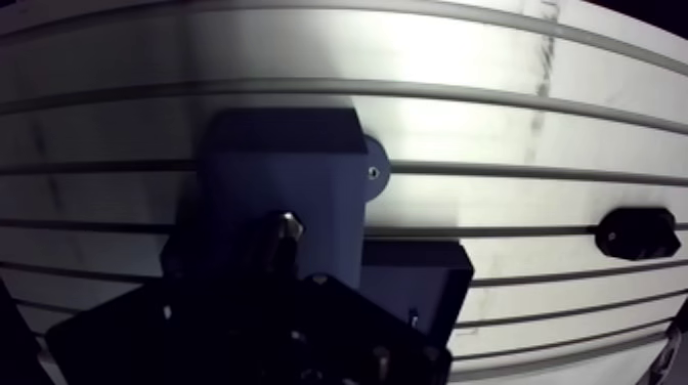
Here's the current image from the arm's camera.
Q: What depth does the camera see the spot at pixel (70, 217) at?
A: 9.9 inches.
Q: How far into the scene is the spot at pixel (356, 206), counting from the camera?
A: 7.0 inches.
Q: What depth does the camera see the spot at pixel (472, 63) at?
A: 8.4 inches.
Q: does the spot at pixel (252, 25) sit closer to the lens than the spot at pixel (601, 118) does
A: Yes.
